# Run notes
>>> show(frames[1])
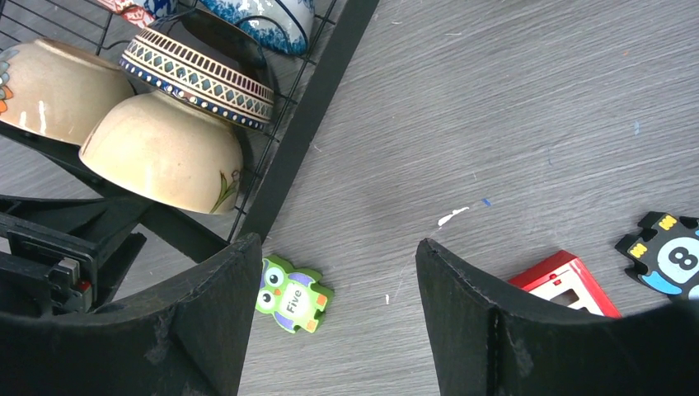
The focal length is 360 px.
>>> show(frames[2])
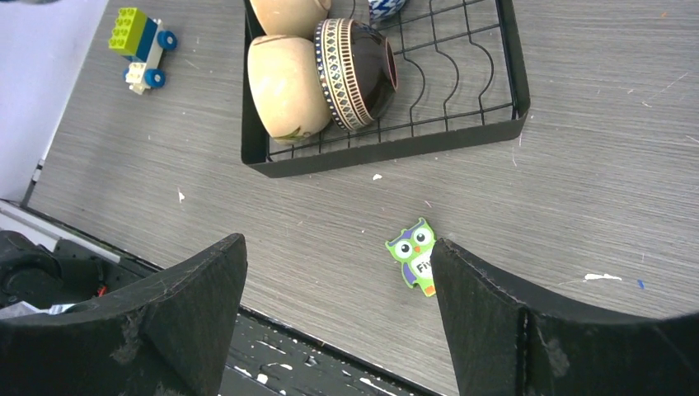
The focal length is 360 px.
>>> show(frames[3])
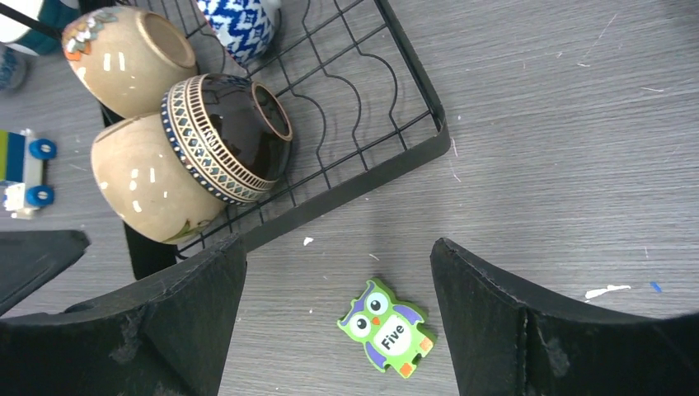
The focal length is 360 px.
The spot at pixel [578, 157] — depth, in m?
0.261 metres
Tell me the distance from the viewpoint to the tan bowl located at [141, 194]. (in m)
0.260 metres
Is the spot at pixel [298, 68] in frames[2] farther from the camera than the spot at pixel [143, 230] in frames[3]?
Yes
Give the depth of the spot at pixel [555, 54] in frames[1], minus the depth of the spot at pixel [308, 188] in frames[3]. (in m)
-0.066 metres
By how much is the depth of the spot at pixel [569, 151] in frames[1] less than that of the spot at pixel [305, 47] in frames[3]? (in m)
0.067 metres
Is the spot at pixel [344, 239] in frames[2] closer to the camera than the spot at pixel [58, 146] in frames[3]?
Yes
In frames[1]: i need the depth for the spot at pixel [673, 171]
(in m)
0.248 metres
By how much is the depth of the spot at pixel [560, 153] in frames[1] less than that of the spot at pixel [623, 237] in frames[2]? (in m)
0.049 metres
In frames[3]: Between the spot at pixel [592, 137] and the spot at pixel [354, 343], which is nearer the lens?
The spot at pixel [592, 137]
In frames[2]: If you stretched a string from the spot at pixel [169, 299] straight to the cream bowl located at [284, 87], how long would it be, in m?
0.283 metres
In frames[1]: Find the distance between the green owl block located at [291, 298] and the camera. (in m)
0.311 metres
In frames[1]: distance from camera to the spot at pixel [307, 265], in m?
0.326 metres
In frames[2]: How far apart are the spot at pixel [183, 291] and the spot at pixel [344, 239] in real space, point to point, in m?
0.316 metres
